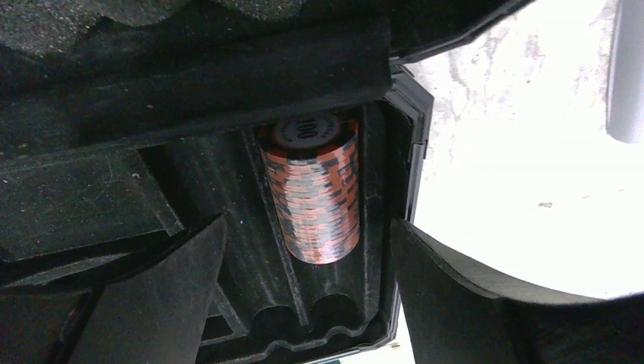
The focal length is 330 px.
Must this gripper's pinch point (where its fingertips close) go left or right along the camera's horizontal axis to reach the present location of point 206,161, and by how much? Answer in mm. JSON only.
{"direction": "left", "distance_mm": 46}

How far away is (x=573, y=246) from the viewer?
0.311 meters

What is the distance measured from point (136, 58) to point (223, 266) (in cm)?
14.6

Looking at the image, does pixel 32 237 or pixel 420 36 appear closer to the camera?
pixel 420 36

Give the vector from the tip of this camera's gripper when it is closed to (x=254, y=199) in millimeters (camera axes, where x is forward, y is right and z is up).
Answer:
(17, -27, 9)

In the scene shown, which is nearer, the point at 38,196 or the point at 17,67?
the point at 17,67

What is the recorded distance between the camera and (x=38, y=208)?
0.152 metres

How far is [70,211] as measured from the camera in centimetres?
15.6

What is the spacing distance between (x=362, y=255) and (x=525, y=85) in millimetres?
127

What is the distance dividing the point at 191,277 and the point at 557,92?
20.5 cm

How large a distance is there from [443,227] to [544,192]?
0.079 metres

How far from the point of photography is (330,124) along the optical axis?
12.2 centimetres

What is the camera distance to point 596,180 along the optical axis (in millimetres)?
244

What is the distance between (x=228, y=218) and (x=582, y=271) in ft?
1.278

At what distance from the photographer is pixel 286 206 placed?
0.458 ft

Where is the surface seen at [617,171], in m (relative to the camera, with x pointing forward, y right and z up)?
(0.241, 0.220, 0.010)

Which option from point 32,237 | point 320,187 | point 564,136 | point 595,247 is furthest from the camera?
point 595,247

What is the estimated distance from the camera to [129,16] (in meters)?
0.068

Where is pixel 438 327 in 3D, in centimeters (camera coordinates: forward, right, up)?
(8.8, 3.2, -3.9)

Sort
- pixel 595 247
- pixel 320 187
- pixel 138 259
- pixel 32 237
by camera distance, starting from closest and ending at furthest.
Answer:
pixel 138 259 → pixel 320 187 → pixel 32 237 → pixel 595 247

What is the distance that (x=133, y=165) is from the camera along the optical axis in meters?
0.132

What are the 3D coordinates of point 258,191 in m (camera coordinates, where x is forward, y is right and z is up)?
(0.161, -0.031, -0.004)

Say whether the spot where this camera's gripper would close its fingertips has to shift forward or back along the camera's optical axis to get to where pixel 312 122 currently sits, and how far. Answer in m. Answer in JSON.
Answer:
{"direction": "back", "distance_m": 0.026}

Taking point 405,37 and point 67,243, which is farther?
point 67,243

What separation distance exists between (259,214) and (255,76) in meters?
0.105

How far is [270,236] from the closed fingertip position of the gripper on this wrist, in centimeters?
4.6

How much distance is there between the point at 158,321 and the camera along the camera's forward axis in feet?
0.286
